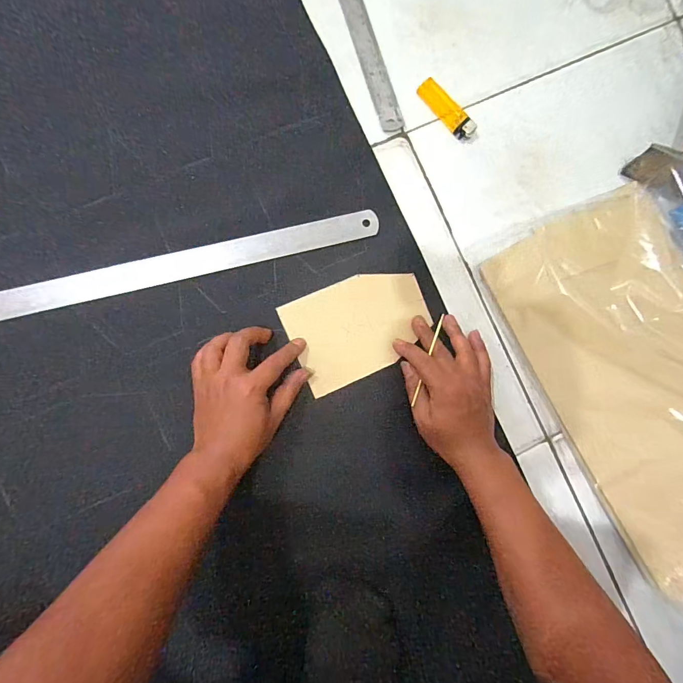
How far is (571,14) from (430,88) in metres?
0.21

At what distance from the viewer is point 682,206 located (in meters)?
0.43

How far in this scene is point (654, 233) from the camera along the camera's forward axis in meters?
0.44

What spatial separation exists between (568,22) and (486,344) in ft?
1.34

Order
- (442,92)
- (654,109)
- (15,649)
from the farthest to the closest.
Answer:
(654,109) > (442,92) > (15,649)

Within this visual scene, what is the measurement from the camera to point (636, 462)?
0.46m

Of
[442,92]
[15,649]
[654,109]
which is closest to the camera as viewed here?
[15,649]

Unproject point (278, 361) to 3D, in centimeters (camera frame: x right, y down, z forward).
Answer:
(-6.5, 2.1, 39.4)

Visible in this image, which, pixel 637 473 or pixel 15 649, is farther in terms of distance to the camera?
pixel 637 473

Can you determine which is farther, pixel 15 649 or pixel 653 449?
pixel 653 449

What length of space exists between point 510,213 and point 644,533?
1.351ft

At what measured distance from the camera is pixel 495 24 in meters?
0.46

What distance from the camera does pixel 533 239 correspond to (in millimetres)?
450

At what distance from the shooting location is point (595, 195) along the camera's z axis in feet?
1.50

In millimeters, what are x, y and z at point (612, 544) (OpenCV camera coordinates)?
(323, 243, 456)

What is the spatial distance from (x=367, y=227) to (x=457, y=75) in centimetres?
22.1

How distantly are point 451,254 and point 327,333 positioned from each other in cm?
17.3

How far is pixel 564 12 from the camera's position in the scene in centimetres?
46.5

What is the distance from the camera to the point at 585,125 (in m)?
0.48

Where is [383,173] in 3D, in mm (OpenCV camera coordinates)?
(47, -193, 438)

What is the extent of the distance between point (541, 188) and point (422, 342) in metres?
0.24

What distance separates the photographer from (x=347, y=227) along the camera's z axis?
1.415 ft

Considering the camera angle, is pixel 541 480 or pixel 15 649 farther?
pixel 541 480
